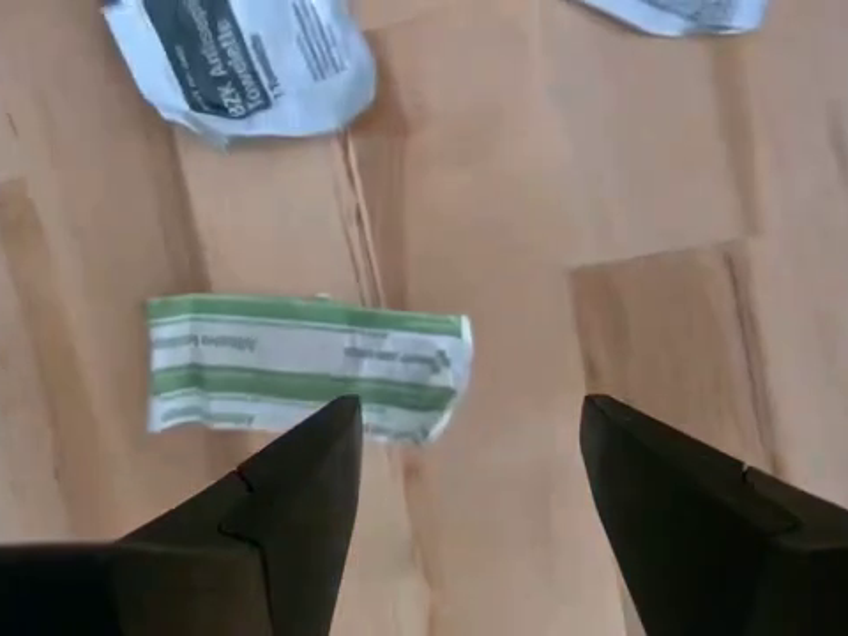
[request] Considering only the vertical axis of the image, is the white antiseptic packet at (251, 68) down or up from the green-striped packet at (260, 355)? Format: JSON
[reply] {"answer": "up"}
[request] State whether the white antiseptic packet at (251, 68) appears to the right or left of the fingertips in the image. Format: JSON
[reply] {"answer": "left"}
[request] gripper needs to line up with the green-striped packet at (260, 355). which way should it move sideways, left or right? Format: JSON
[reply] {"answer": "left"}
